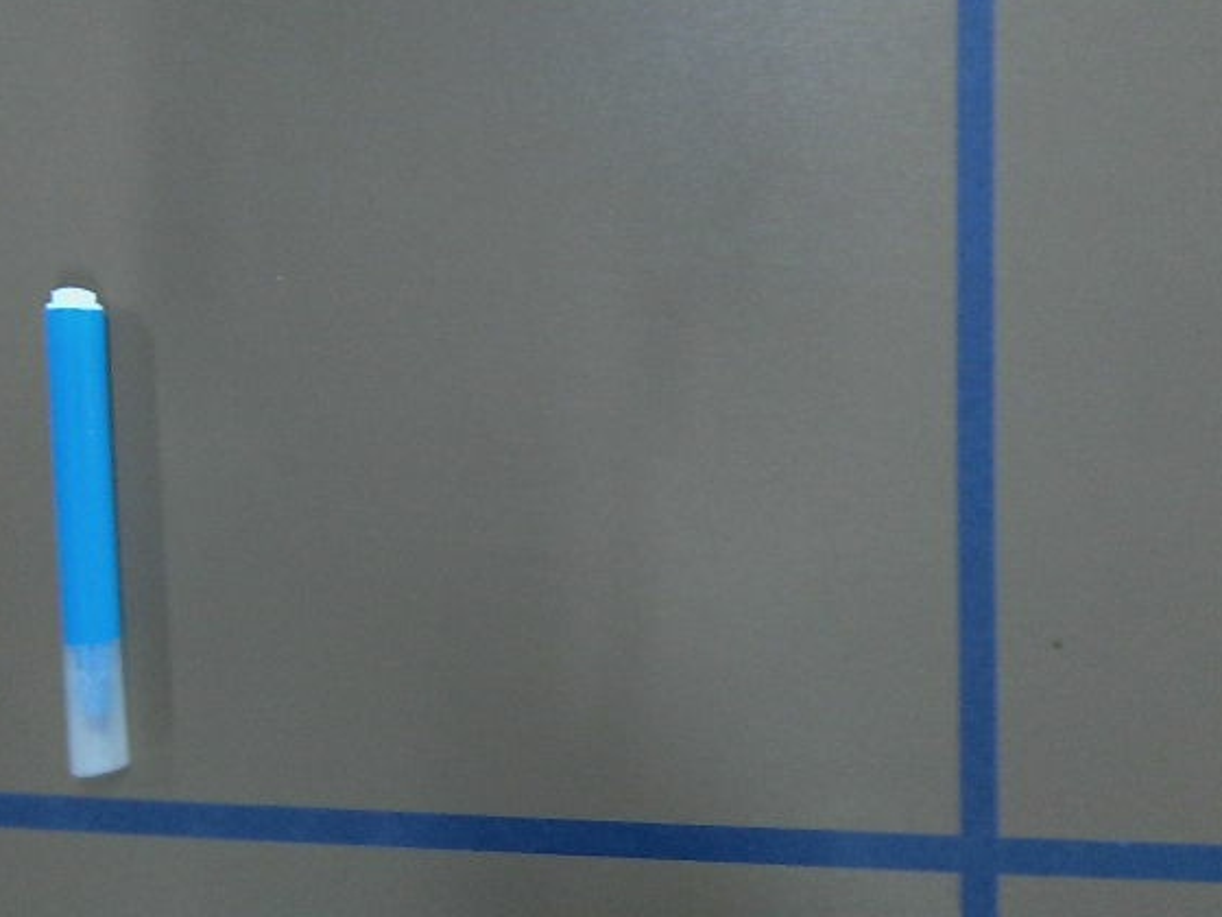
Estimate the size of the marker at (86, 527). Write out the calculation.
Real size ≈ 13.7 cm
Edge pixels: (74, 288), (99, 774)
Size in the image = √((99 - 74)² + (774 - 288)²) = 487 px
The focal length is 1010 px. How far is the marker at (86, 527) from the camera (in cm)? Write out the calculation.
Depth = focal length · real size / size in the image = 1010 · 13.7 / 487 = 28.4 cm
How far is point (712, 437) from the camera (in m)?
0.28
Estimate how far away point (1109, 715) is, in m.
0.27
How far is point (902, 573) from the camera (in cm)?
27.5
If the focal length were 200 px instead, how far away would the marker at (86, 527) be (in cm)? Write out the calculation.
Depth = focal length · real size / size in the image = 200 · 13.7 / 487 = 5.6 cm
